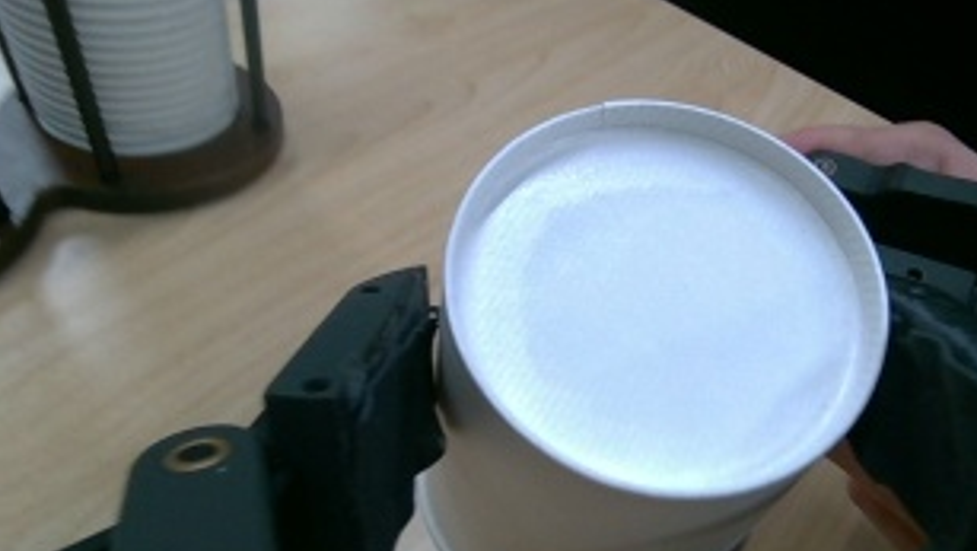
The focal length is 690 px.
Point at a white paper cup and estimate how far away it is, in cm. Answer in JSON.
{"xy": [666, 329], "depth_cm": 8.6}
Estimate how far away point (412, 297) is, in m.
0.10
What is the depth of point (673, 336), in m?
0.09
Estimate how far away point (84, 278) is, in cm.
24.2
